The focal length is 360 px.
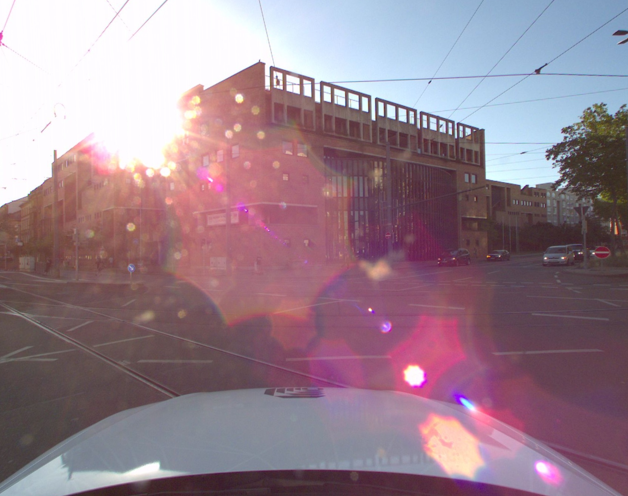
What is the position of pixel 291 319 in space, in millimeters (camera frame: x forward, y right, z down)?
(8363, -554, 1624)

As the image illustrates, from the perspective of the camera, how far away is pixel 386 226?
136 ft

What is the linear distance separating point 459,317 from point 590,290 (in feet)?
25.6

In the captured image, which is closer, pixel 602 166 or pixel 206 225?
pixel 602 166

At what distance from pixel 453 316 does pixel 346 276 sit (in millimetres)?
16201

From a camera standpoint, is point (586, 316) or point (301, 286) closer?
point (586, 316)

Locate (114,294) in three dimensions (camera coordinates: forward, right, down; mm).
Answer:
(14316, -8237, 1879)

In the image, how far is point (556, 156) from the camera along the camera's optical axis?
35.2 m

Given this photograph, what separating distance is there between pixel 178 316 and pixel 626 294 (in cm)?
1317

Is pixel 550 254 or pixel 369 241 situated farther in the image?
pixel 369 241

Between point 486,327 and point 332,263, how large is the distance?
32.9 metres

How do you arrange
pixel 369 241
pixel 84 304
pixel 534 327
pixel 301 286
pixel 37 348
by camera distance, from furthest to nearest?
pixel 369 241 → pixel 301 286 → pixel 84 304 → pixel 534 327 → pixel 37 348

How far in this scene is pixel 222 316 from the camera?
8.68m

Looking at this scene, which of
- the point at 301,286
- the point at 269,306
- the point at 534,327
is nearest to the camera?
the point at 534,327

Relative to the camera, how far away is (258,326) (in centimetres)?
745

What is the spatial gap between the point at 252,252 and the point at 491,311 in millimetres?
28661

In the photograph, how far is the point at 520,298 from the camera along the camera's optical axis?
11137 millimetres

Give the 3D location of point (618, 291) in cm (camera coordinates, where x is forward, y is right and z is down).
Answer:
(1259, 990, 140)

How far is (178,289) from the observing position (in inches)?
632

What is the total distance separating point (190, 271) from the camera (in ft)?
120

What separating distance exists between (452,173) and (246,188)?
3287 centimetres

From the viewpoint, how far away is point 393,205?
3401 cm

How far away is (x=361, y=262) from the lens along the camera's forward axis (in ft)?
133
